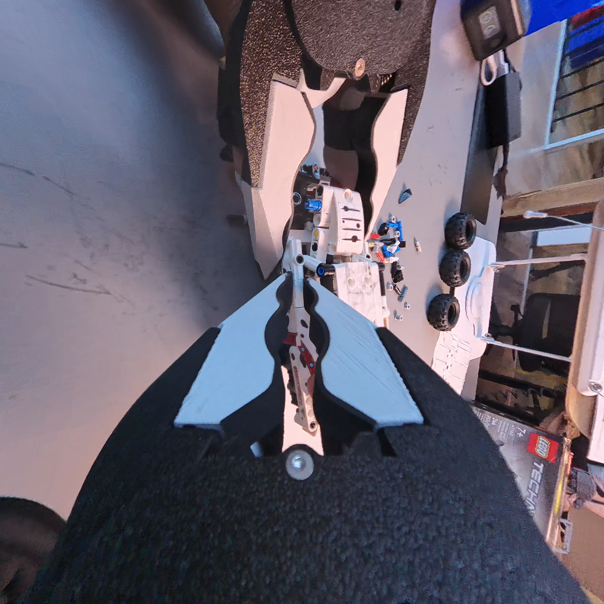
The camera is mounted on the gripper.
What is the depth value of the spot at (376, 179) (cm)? 15.9 cm
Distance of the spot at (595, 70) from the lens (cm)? 309.9 cm
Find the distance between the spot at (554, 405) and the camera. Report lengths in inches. 59.6 in
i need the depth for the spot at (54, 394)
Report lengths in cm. 14.0 cm
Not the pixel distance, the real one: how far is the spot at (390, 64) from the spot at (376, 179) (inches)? 2.1 in
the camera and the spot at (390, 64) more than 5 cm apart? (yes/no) Yes
